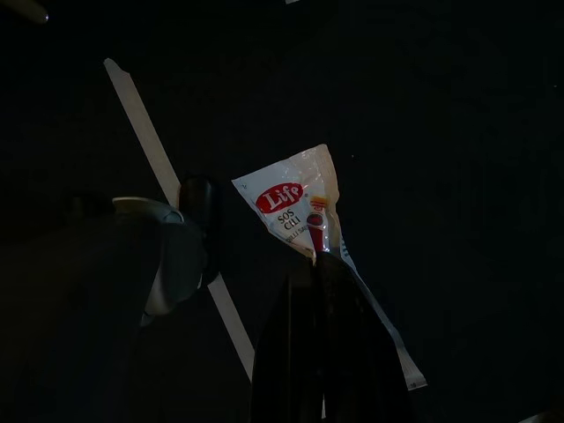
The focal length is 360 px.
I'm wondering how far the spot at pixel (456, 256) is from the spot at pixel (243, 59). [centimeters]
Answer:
51.2
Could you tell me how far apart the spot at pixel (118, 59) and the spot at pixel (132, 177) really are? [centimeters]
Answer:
19.4
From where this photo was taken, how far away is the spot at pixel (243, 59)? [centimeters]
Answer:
59.4
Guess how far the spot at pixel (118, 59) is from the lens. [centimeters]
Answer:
58.3
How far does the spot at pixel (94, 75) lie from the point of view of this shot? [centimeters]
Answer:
58.5
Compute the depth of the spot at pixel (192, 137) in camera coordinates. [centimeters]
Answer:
61.1
